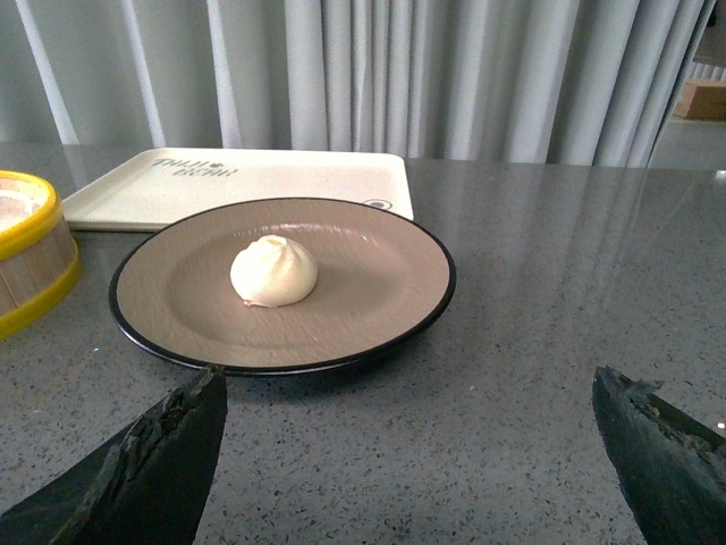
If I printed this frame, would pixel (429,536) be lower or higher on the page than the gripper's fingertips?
lower

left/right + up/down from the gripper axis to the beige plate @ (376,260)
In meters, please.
0.001 metres right and 0.093 metres down

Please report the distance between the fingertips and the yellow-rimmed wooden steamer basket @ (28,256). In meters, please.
0.323 metres

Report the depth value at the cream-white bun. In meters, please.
0.287 metres

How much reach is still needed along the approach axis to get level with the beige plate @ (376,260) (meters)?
0.232 metres

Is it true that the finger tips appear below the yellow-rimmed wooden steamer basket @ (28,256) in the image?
yes

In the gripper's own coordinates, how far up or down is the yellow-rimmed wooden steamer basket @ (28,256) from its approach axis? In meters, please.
0.073 metres down

